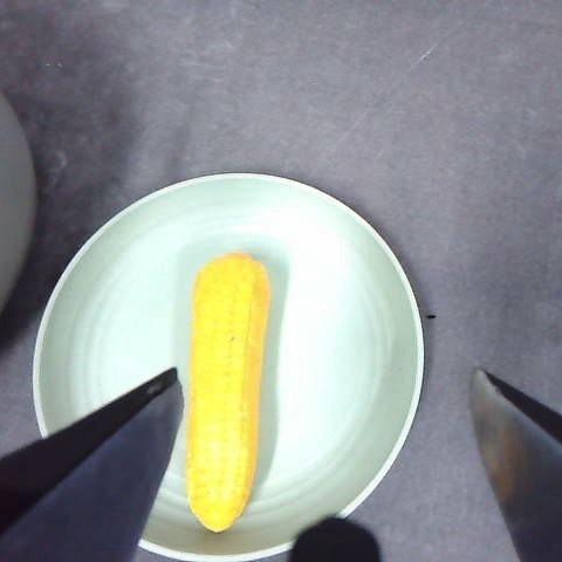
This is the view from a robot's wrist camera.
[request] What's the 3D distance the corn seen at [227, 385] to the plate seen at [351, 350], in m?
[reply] 0.076 m
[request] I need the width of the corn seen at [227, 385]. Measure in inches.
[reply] 1.4 in
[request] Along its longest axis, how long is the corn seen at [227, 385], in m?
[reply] 0.137 m
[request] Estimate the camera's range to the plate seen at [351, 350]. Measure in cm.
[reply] 29.7 cm
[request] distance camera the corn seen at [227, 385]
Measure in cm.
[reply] 25.5 cm
